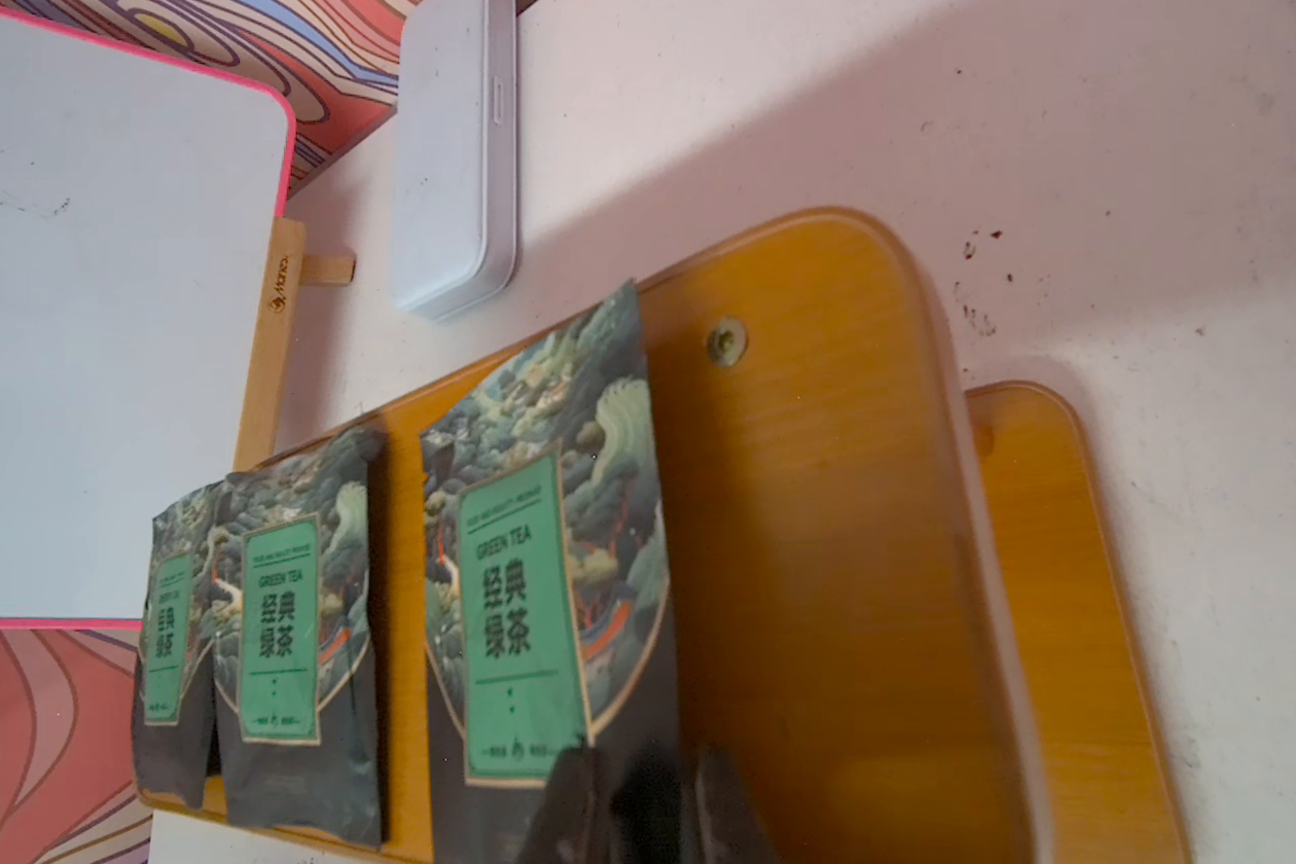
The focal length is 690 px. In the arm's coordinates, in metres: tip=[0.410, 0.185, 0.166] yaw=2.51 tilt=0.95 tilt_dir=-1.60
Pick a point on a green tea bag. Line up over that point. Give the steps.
Green tea bag: pixel (295, 649)
Where the gripper would land: (661, 788)
Error right in the picture ≈ -0.117 m
Error up in the picture ≈ 0.011 m
Picture right, in the arm's axes = (cos(yaw), sin(yaw)) = (cos(2.51), sin(2.51)) = (-0.807, 0.590)
Picture up, in the arm's axes = (-sin(yaw), cos(yaw)) = (-0.590, -0.807)
Move = error right × picture right + error up × picture up = -0.117 × (-0.807, 0.590) + 0.011 × (-0.590, -0.807) = (0.088, -0.078) m
Target = tip + move = (0.410, 0.185) + (0.088, -0.078) = (0.498, 0.107) m
Length of the move = √(0.088² + (-0.078)²) = 0.118 m
Lined up to begin with (within 0.02 m)? 0.118 ≥ 0.02, so no
